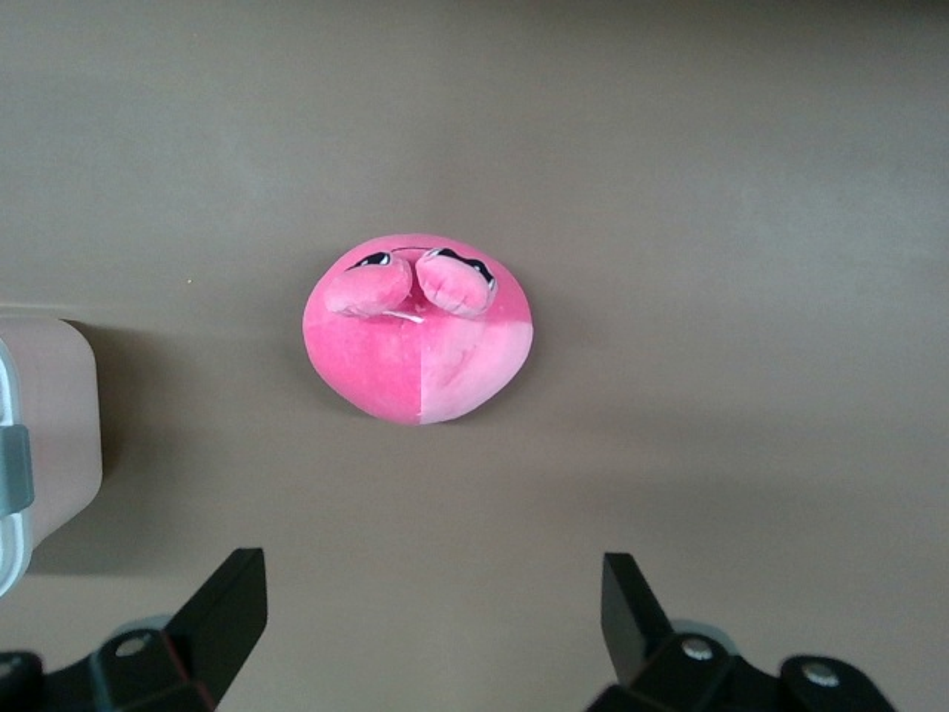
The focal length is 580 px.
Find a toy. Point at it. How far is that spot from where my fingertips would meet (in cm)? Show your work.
Where the fingertips would meet: pixel (440, 567), depth ~ 16.4 cm
Toy: pixel (417, 331), depth ~ 42.4 cm
Ahead = object depth - fingertip depth = 42.4 - 16.4 = 26.0 cm
Right of the fingertips ~ -3.4 cm
Down from the fingertips ~ -7.9 cm
Distance = sqrt(ahead**2 + right**2 + down**2) = sqrt(26.0**2 + (-3.4)**2 + (-7.9)**2) = 27.4 cm
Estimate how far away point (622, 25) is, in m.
0.517
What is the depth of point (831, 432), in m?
0.570
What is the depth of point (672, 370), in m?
0.560
